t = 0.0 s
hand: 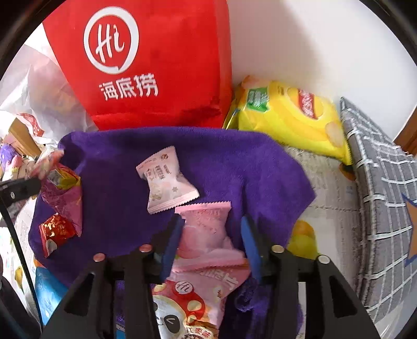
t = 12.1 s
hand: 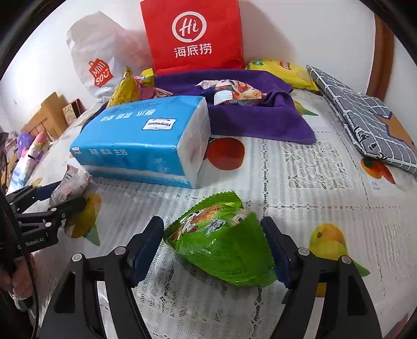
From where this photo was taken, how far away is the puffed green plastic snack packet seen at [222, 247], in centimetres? 7.4 cm
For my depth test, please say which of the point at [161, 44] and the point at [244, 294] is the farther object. the point at [161, 44]
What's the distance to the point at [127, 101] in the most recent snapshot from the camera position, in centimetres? 20.5 cm
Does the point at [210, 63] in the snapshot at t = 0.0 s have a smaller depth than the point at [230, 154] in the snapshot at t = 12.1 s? yes
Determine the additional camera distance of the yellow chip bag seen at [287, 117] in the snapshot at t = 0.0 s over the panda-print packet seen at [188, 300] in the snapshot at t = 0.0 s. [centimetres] 9.0 cm
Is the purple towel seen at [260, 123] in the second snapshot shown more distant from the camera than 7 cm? yes
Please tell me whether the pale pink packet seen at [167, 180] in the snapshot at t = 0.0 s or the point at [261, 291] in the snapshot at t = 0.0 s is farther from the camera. the pale pink packet seen at [167, 180] in the snapshot at t = 0.0 s
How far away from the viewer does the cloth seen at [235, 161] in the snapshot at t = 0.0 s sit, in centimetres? 16.9 cm
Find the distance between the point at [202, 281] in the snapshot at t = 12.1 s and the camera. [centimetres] 9.3 cm
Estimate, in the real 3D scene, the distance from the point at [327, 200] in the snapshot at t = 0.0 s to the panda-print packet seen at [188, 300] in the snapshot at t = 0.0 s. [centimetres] 17.4 cm
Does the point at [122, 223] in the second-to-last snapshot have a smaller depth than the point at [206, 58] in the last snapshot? yes
